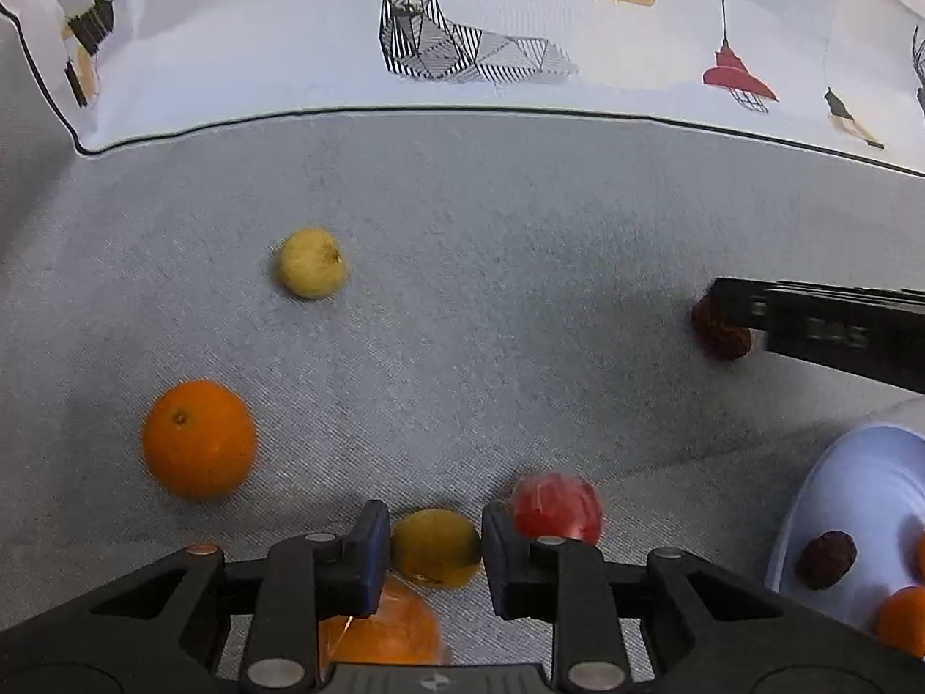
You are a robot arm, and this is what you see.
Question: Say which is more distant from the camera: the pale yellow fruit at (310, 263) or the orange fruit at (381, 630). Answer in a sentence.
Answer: My answer is the pale yellow fruit.

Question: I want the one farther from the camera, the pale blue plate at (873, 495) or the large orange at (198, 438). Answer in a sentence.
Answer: The pale blue plate lies farther out.

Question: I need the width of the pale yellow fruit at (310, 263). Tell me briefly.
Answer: 2.8 cm wide.

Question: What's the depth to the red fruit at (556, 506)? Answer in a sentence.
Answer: That's 16.8 cm.

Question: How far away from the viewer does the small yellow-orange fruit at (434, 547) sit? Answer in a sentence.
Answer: Its depth is about 14.2 cm.

